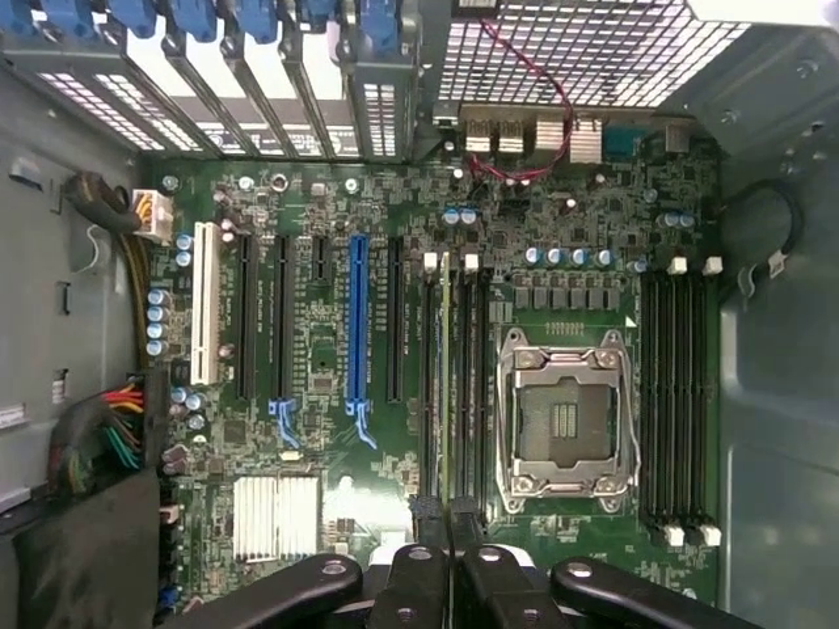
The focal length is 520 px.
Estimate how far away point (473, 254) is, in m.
0.275
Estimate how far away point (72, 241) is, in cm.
23.1
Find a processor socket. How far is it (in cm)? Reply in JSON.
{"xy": [565, 419], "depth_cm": 29.1}
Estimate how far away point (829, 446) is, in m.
0.225
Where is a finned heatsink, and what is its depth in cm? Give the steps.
Location: (278, 513)
Edge pixels: (234, 518), (320, 518)
Span in the image = 320 - 234 = 86 px
Actual span ≈ 4.6 cm
Distance = focal length * actual span / span in the image = 520 * 4.6 / 86 = 27.8 cm
